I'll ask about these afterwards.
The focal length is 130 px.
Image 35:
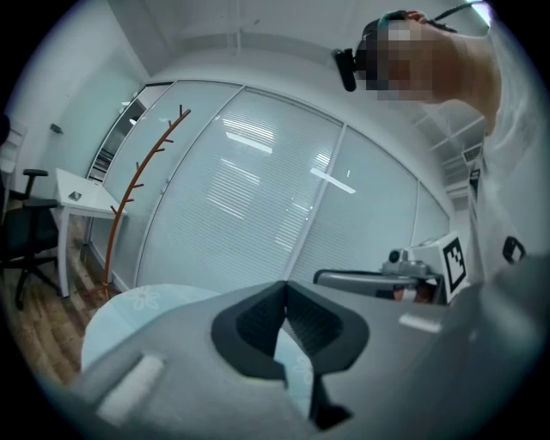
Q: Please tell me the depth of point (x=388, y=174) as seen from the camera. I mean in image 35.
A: 99.5 centimeters
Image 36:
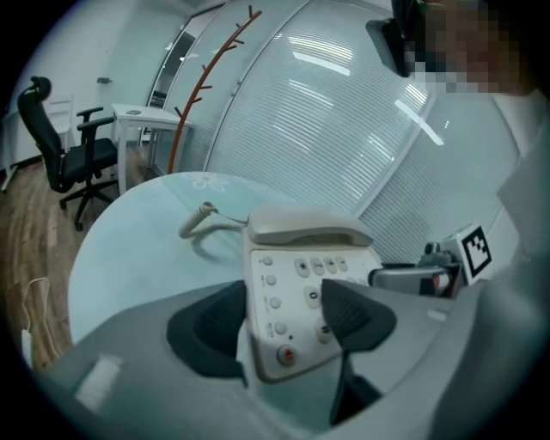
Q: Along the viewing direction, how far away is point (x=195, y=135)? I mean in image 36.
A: 87.1 centimeters
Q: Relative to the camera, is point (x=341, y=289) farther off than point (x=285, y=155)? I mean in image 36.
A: no
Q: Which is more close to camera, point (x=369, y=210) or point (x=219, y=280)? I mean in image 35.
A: point (x=219, y=280)
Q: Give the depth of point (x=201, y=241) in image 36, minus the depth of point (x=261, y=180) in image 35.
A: -71.2 centimeters
